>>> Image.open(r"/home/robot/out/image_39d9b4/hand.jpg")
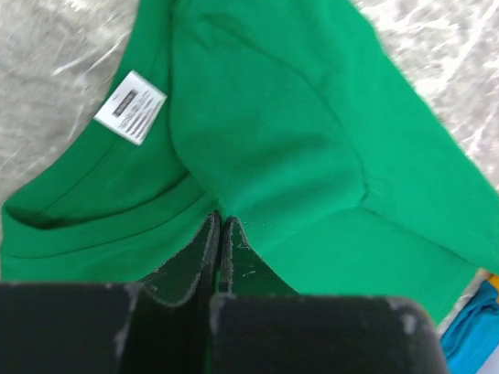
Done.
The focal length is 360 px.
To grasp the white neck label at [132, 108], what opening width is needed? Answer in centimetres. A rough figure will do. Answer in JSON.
{"answer_cm": 3}

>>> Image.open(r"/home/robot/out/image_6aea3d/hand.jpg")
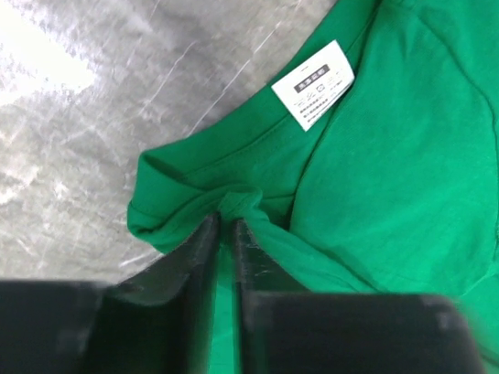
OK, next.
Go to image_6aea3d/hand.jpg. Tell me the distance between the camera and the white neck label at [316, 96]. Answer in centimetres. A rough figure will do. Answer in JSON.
{"answer_cm": 15}

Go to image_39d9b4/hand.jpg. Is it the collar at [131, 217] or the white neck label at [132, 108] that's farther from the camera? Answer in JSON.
{"answer": "collar"}

